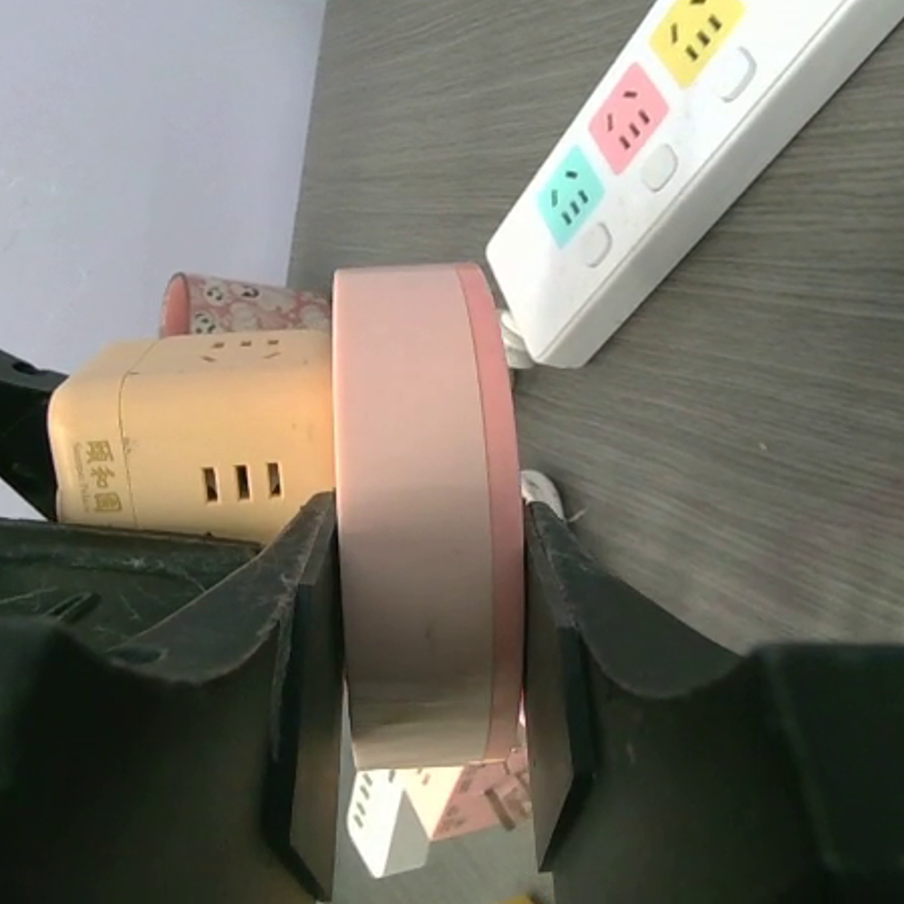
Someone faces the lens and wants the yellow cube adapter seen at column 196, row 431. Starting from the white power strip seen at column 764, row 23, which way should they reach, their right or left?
right
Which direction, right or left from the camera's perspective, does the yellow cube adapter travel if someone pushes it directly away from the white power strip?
left
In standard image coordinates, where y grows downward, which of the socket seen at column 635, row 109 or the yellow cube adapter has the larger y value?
the yellow cube adapter
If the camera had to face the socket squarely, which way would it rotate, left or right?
right
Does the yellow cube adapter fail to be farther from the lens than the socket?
yes
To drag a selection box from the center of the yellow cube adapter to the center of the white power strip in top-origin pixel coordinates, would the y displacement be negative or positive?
negative
